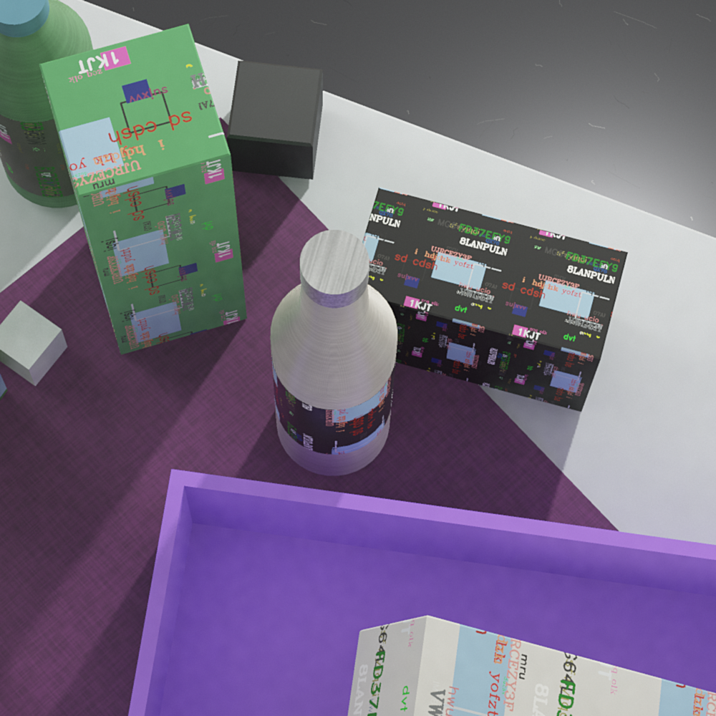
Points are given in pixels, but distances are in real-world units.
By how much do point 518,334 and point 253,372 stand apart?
161 mm

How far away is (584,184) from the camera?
1.936 m

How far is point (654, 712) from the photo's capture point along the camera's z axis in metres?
1.034

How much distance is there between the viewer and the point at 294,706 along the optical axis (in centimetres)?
110.7

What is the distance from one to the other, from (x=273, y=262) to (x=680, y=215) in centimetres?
81.3

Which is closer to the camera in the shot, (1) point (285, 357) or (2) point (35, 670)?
(1) point (285, 357)

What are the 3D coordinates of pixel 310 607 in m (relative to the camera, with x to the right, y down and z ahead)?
(-0.025, 0.128, 1.124)

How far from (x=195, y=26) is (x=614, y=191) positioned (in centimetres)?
40.7

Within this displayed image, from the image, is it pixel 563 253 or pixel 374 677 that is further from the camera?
pixel 563 253

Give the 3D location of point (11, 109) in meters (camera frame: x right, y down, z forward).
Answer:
(-0.172, -0.123, 1.084)

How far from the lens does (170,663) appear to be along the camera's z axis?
111.3 centimetres

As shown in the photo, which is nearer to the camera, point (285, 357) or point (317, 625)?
point (285, 357)

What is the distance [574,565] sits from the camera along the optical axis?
1109 mm

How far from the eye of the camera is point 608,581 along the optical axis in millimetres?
1129

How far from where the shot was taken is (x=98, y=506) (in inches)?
44.99

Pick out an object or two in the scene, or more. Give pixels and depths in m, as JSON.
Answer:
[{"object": "cube", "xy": [30, 343], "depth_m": 1.142}, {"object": "block", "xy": [275, 119], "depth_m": 1.166}]

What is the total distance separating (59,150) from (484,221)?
22.4 centimetres

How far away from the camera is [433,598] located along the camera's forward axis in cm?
112.6
